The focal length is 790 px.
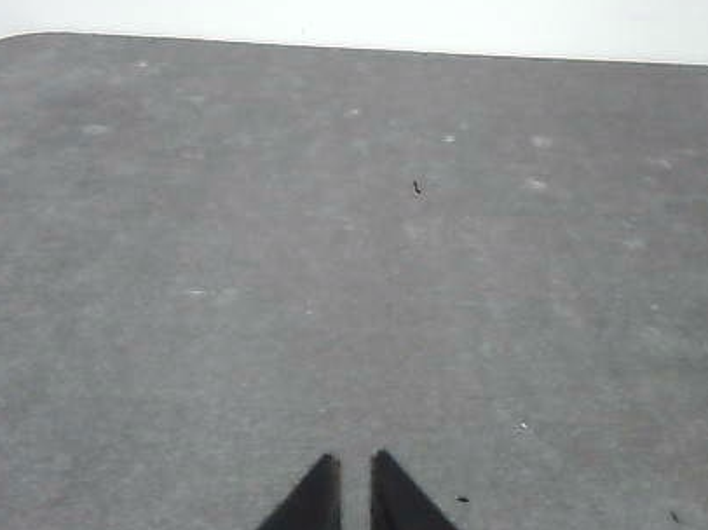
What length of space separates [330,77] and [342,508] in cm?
45.4

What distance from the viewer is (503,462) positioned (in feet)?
0.949

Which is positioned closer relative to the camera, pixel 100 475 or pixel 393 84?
pixel 100 475

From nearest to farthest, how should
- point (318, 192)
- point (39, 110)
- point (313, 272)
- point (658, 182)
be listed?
point (313, 272) → point (318, 192) → point (658, 182) → point (39, 110)

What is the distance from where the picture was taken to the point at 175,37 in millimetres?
719

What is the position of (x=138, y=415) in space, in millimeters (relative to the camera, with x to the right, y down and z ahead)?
(-82, 58, 301)

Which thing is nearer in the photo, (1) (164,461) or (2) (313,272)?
(1) (164,461)

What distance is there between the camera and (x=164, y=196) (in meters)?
0.457

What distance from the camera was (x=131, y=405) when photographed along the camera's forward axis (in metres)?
0.306

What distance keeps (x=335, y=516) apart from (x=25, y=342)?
10.59 inches

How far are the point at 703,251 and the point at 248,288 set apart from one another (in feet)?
0.819

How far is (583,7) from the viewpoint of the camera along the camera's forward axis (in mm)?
711

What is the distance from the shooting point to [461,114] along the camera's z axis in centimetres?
59.9

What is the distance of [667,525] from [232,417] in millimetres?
160

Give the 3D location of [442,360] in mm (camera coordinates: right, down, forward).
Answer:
(38, 41, 340)

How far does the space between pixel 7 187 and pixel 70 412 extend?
20.5 centimetres

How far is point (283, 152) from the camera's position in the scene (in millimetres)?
521

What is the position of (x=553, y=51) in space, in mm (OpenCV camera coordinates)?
(183, -196, 733)

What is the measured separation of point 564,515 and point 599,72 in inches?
20.59

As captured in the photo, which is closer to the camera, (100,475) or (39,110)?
(100,475)

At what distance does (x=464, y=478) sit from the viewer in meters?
0.282

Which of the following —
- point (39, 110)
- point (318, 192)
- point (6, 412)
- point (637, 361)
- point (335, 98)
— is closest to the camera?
point (6, 412)

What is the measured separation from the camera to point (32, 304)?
14.17 inches
